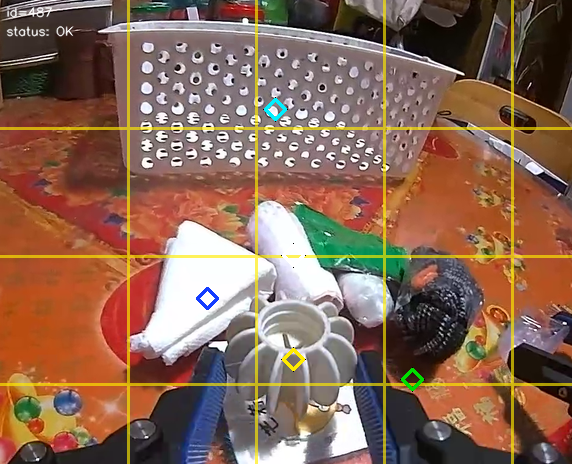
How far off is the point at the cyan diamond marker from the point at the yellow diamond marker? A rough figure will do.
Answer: approx. 21 cm
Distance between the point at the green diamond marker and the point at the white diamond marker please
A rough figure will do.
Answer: approx. 9 cm
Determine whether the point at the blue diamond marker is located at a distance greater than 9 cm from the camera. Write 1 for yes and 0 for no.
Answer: 1
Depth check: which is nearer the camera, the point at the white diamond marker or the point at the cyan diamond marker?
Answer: the point at the white diamond marker
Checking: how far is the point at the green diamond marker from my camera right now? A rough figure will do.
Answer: approx. 17 cm
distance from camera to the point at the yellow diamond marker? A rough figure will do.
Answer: approx. 10 cm
